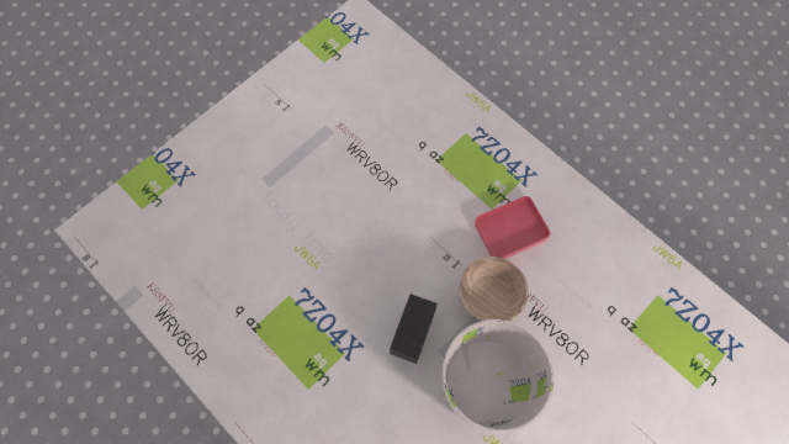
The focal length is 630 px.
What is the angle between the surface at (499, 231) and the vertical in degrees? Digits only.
90
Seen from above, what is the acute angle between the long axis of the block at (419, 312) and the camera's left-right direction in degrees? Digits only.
70
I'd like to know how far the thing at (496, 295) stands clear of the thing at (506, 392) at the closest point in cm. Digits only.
1.1
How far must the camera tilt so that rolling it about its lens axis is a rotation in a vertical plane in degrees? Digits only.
69
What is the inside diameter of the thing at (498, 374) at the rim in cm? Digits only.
13.6
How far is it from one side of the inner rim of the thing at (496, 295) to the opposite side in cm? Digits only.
9.2
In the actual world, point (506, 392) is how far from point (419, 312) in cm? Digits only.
16.5
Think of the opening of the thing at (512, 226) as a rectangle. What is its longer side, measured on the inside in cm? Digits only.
9.3
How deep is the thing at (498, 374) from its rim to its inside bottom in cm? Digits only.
8.8
